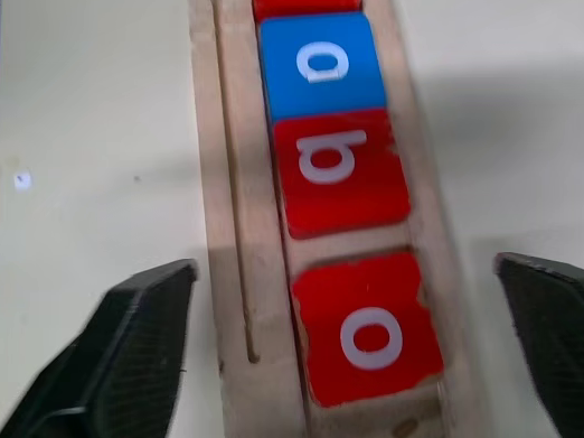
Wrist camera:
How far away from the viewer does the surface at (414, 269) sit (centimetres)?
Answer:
10.8 cm
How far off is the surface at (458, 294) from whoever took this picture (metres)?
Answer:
0.119 m
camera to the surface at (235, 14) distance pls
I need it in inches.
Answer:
5.5 in
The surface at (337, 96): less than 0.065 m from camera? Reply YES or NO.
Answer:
NO
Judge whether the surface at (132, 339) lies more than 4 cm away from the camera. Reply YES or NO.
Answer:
YES
